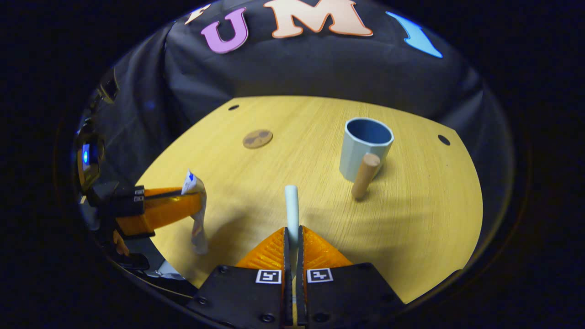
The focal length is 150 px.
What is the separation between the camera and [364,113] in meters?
0.43

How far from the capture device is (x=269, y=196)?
0.835 ft

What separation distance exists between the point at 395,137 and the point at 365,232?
0.999ft

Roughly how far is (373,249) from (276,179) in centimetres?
22.1

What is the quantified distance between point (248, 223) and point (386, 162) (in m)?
0.30

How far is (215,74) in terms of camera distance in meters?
0.45

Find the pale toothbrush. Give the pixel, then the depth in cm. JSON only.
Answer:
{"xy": [291, 205], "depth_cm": 13.6}

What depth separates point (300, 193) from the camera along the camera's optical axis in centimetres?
25.2

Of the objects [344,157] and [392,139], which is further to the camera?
[344,157]

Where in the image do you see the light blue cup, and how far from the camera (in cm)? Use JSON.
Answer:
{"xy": [364, 146], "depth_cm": 18.5}

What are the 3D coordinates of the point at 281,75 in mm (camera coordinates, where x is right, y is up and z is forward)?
(-49, 413, 467)

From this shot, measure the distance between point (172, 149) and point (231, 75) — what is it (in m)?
0.43

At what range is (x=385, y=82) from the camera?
36.0cm

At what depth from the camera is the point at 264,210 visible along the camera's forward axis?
23.4 cm

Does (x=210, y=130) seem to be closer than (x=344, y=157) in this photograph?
No

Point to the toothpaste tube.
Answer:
[197, 219]

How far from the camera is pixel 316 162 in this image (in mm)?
300

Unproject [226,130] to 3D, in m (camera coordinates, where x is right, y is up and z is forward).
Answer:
(-0.231, 0.148, 0.452)

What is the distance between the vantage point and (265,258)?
8.4 centimetres

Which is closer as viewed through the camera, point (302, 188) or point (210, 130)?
point (302, 188)
